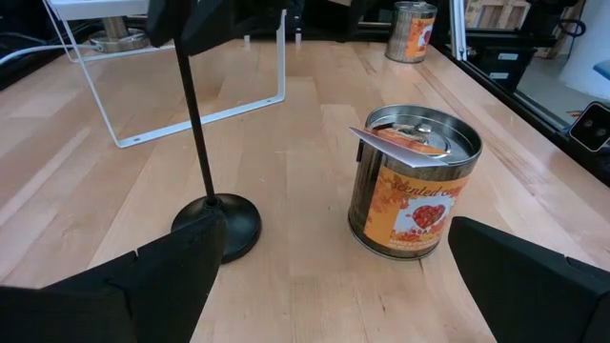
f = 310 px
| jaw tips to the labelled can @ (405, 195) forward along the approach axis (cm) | 8.0 |
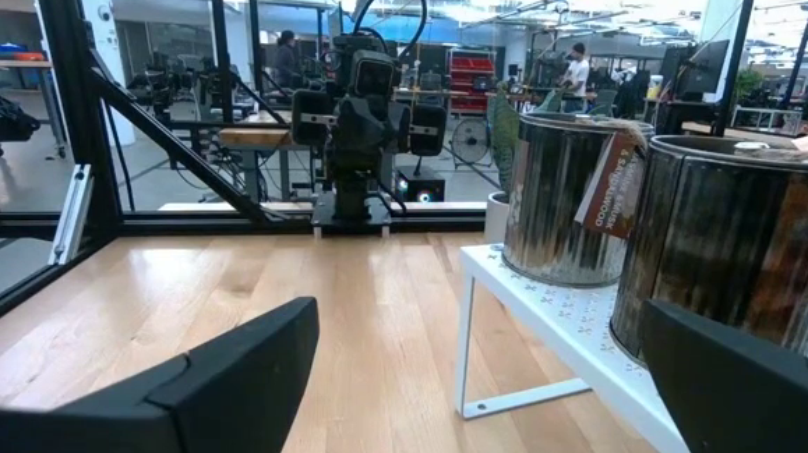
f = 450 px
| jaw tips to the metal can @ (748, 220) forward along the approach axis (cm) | 5.0 |
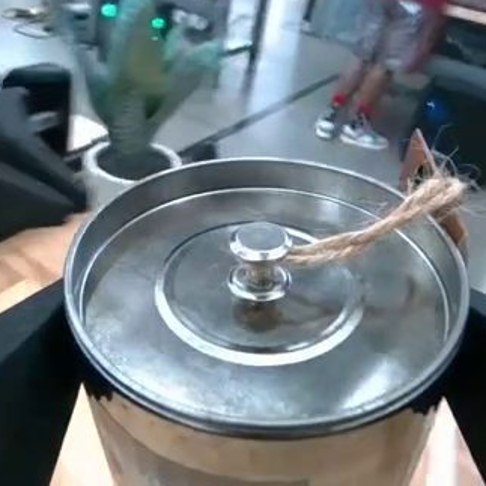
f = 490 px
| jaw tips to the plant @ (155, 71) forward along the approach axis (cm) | 32.4 |
